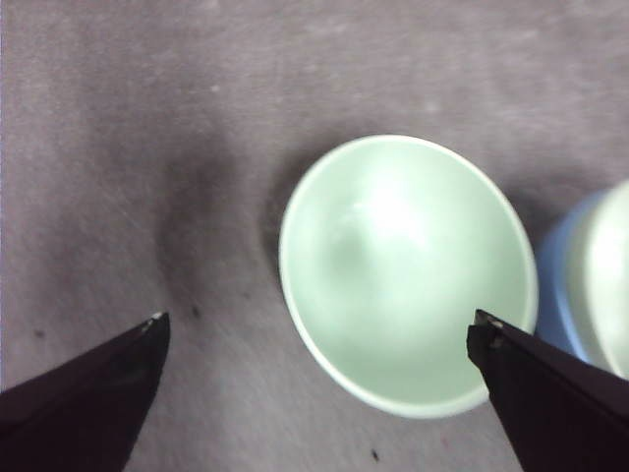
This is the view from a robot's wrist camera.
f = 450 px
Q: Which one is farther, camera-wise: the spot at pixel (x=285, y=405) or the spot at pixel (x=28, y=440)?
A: the spot at pixel (x=285, y=405)
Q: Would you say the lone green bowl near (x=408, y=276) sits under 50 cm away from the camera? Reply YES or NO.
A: YES
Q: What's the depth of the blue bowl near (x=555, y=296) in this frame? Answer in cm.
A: 24.7 cm
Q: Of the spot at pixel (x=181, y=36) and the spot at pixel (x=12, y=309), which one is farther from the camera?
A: the spot at pixel (x=181, y=36)
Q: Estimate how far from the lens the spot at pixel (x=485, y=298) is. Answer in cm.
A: 25.6 cm
